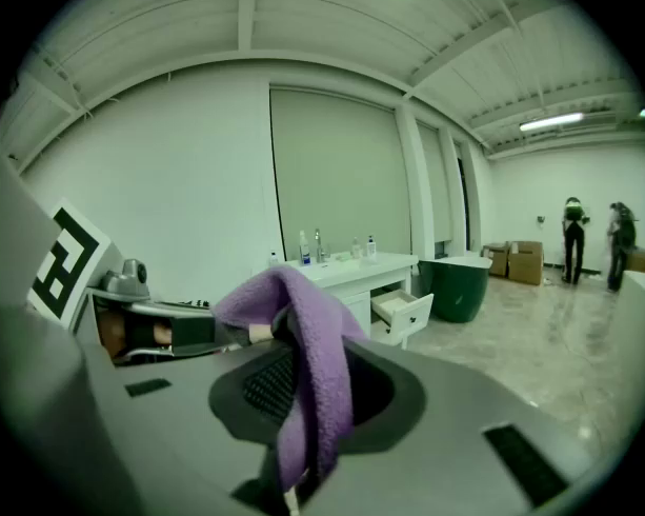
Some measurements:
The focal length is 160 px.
The point at [331, 169] has a depth from the camera of 1.3m.
Relative to the camera, the drawer @ [401, 310] sits at a depth of 0.7m.
The point at [375, 261] lies at roughly 1.1m from the camera.
Seen from the camera, of the point at [353, 231] and the purple cloth @ [313, 353] the further one is the point at [353, 231].
Of the pair the point at [329, 115] and the point at [415, 142], the one farther out is the point at [415, 142].
The drawer @ [401, 310] and the purple cloth @ [313, 353] are 0.7m apart.
The camera is separated from the point at [238, 279] by 1.0m.
The range from the camera to the point at [299, 137] is 1.2m.
